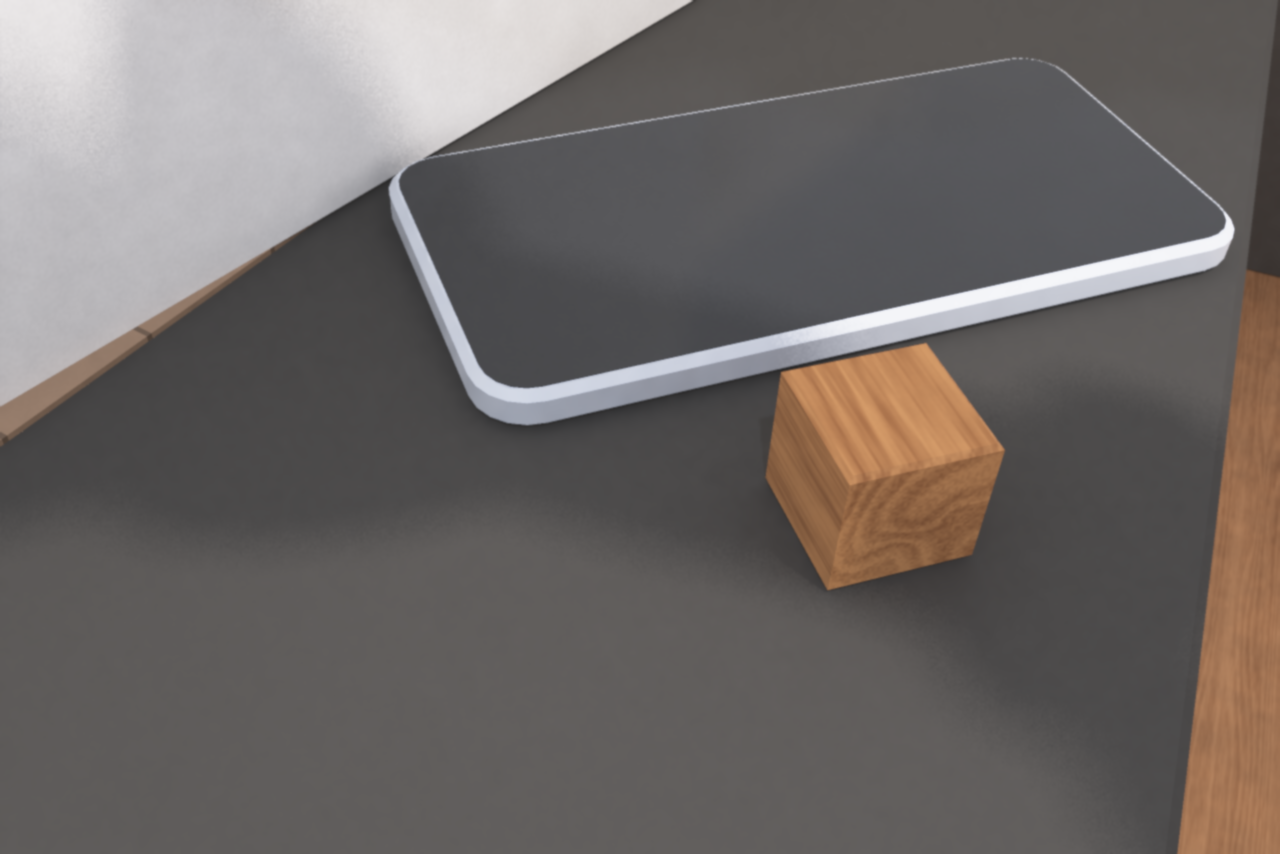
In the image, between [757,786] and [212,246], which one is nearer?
[757,786]

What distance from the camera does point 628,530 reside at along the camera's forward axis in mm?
219

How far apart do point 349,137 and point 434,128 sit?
25 millimetres

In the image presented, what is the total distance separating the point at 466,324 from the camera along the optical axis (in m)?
0.24

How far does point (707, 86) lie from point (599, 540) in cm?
14.3

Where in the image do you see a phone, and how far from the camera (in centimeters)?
[785,233], 26.5 centimeters

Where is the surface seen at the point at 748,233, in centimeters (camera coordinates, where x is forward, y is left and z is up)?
(26.5, -2.1, 3.7)

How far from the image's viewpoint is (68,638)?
0.656ft

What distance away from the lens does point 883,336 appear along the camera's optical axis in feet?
0.82

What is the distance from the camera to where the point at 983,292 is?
25.5 cm

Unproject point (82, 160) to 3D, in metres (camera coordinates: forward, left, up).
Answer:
(0.223, 0.090, 0.043)

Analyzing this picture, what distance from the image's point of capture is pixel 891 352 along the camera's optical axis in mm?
215

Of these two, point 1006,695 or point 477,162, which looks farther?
point 477,162

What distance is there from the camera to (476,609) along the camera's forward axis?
8.14 inches

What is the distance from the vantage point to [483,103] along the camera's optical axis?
0.982ft

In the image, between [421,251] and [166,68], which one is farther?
[421,251]

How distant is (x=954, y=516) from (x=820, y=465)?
2.3cm

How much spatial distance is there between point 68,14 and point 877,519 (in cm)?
14.4
